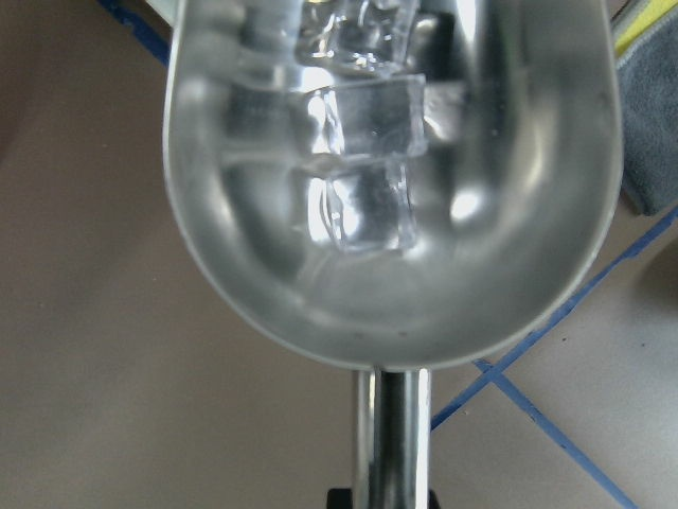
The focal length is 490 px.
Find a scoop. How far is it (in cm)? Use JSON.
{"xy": [394, 172], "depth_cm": 11.1}
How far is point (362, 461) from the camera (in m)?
0.103
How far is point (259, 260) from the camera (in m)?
0.105
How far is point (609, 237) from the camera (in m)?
0.351
